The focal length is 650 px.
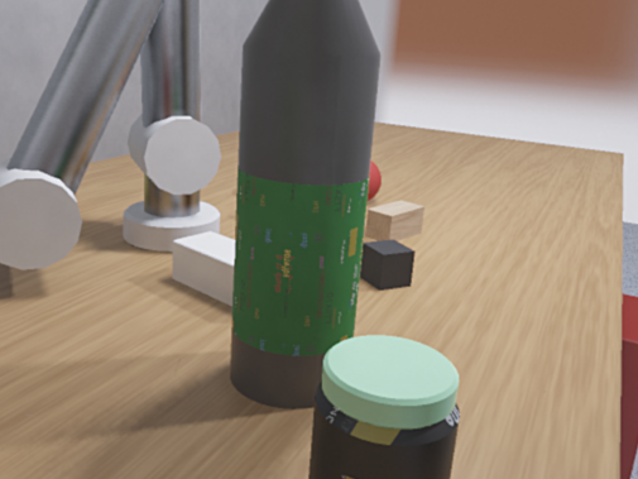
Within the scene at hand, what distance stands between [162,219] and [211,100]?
0.748m

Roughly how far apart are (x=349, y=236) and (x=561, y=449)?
190 mm

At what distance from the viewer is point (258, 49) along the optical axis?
0.382 meters

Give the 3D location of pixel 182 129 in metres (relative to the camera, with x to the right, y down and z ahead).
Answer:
(-0.143, -0.115, 0.675)

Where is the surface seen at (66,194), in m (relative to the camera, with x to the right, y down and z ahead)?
(-0.218, -0.039, 0.556)

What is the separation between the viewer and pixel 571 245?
2.775ft

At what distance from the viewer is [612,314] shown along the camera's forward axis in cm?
64.2

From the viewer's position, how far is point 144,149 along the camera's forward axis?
0.670 m

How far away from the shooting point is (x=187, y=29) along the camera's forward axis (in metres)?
0.660

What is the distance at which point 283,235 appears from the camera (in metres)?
0.406

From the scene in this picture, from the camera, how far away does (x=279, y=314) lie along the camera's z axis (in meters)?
0.422

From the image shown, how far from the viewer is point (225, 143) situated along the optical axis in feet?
4.460

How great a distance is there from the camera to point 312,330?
42.7 cm

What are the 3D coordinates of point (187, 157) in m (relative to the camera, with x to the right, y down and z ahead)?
(-0.140, -0.088, 0.687)
